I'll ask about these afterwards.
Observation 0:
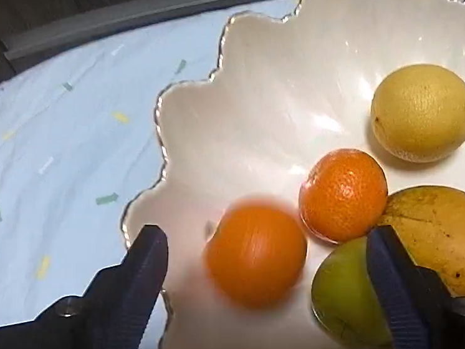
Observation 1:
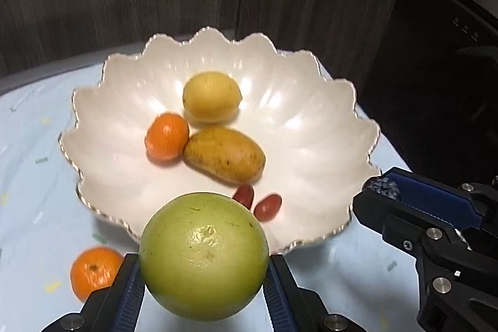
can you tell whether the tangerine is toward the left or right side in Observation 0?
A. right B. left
A. right
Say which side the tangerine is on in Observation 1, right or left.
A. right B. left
B. left
